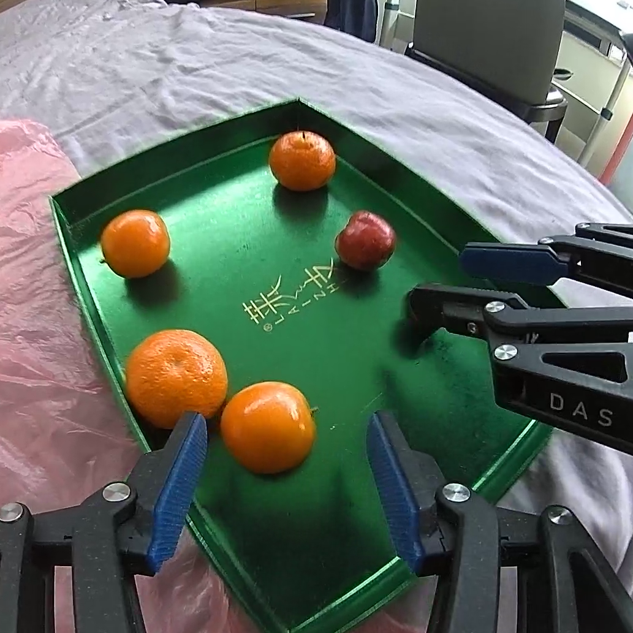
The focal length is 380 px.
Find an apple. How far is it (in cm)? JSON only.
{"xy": [366, 240], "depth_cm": 19.8}
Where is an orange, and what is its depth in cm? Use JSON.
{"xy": [268, 427], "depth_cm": 14.0}
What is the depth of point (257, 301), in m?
0.21
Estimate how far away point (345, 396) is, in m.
0.18
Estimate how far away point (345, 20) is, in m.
1.18
